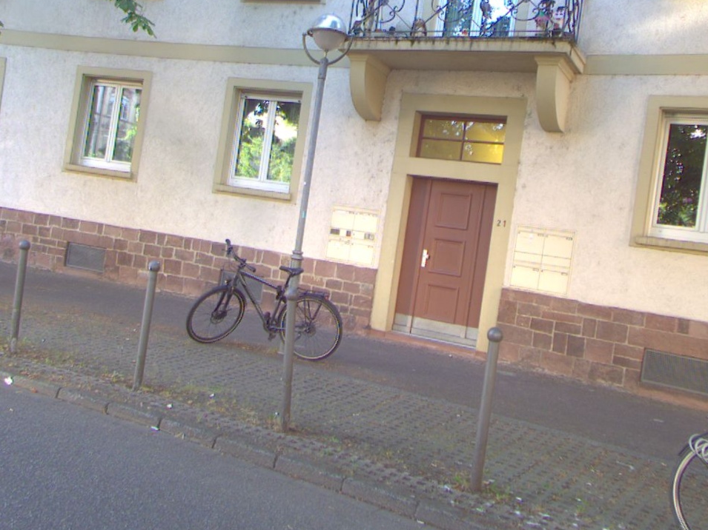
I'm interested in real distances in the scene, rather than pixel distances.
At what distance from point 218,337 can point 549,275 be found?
4.28m

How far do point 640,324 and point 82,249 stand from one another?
891 cm

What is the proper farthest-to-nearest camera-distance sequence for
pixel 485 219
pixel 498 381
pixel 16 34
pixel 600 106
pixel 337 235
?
pixel 16 34, pixel 337 235, pixel 485 219, pixel 600 106, pixel 498 381

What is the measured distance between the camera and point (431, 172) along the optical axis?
1031 centimetres

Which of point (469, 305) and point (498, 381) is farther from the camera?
point (469, 305)

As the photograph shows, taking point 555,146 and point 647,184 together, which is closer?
point 647,184

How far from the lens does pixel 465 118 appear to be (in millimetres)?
10331

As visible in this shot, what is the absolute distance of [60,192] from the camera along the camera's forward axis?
1261 centimetres

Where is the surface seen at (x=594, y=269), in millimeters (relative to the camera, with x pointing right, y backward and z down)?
(3022, -9244, 49)

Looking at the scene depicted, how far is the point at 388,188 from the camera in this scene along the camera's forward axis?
10594 mm

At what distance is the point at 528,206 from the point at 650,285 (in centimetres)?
178

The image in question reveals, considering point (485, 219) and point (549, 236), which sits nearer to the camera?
point (549, 236)

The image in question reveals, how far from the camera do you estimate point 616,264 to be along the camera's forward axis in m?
9.12

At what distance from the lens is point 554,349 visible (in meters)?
9.36

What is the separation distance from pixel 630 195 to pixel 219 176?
6.17 metres

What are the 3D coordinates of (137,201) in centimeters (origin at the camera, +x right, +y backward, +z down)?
(-364, -1217, -102)

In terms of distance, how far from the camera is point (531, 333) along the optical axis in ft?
31.2

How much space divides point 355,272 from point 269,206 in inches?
69.4

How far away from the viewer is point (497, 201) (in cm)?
994

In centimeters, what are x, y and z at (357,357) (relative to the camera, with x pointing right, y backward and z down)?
(4, -882, 106)

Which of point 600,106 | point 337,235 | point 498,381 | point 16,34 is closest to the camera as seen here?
point 498,381

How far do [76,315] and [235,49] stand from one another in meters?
4.92

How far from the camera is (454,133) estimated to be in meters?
12.1
